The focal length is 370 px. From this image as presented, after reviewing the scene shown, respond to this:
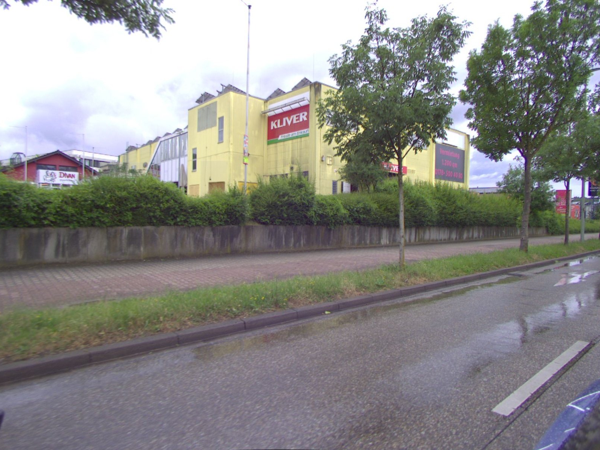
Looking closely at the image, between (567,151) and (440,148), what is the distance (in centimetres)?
2195

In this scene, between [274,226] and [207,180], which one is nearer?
[274,226]

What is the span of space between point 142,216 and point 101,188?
51.9 inches

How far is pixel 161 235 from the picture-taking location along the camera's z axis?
1111cm

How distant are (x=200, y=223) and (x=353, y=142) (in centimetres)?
551

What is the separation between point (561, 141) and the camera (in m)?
19.7

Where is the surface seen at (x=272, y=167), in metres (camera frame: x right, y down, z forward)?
(-2.56, -5.08, 33.94)

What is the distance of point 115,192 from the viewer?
1007cm

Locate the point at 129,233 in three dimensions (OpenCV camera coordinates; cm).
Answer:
(-490, 25, 1048)

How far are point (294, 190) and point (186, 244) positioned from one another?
16.0 ft

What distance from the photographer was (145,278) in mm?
8027

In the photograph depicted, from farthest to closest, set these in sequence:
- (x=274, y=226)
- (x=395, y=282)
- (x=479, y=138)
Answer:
(x=479, y=138) → (x=274, y=226) → (x=395, y=282)

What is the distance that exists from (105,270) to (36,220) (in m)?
2.29

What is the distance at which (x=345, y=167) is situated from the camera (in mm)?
19691

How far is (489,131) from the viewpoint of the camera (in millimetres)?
15224

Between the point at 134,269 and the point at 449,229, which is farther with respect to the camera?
the point at 449,229

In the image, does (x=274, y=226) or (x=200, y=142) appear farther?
(x=200, y=142)

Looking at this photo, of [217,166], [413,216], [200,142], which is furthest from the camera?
[200,142]

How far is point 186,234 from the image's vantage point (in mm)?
11668

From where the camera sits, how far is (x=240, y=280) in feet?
27.1

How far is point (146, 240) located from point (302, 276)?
5.31m

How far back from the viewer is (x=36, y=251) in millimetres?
8928

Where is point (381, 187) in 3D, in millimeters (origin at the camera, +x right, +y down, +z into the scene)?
(4476, -2003, 20674)
